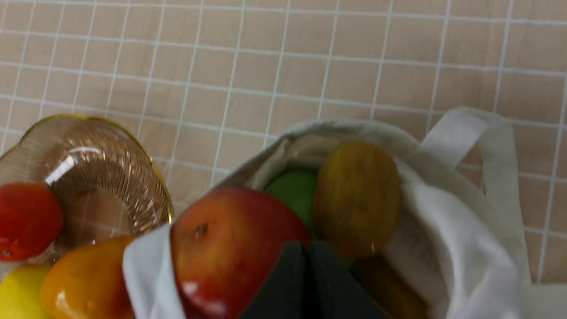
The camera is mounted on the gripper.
1. For this image, determine the depth of the spot located at x=357, y=197. Give it in cm. Format: JSON
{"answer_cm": 22.2}
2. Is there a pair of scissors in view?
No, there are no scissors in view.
3. distance from camera to the green fruit located at x=294, y=192? Give it in cm. Format: JSON
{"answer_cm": 25.4}
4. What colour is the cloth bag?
White
5. Find the depth of the apple located at x=234, y=247. Give it in cm. Format: JSON
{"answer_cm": 17.7}
6. What's the distance to the point at x=337, y=87 from the camera position? Give it in cm. Format: JSON
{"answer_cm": 36.8}
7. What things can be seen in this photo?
A cloth bag, a glass bowl, several fruits or vegetables, and a checked surface
